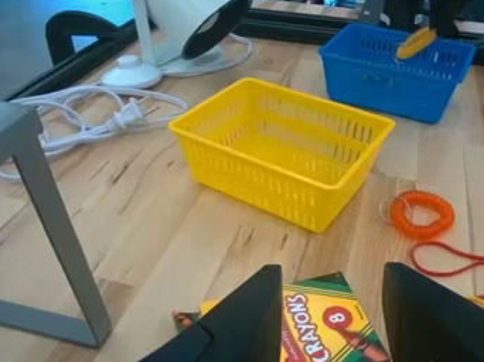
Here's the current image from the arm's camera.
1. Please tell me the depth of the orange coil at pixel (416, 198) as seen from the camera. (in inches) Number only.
15.2
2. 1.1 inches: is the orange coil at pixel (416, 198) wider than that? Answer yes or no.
yes
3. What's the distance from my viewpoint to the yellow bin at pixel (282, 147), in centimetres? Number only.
43.9
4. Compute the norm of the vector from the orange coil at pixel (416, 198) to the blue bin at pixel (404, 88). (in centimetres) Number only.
14.6
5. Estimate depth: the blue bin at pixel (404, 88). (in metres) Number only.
0.475
